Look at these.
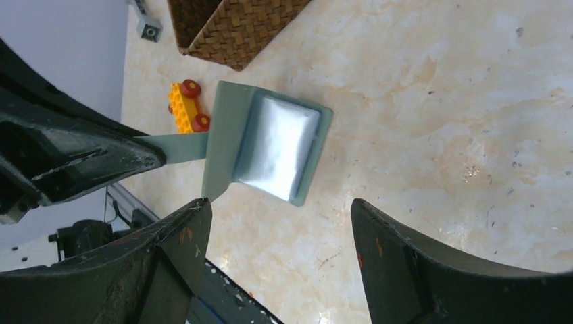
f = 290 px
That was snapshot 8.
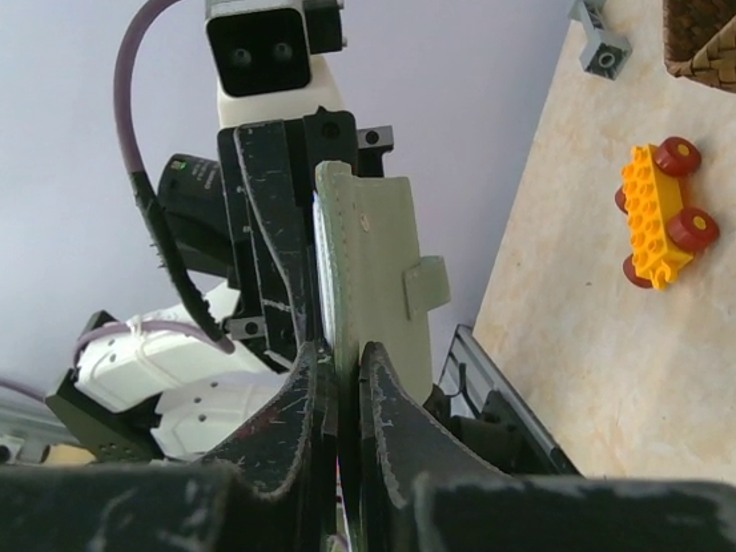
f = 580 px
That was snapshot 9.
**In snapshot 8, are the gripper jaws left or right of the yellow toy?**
Right.

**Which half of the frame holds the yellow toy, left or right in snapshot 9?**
Right.

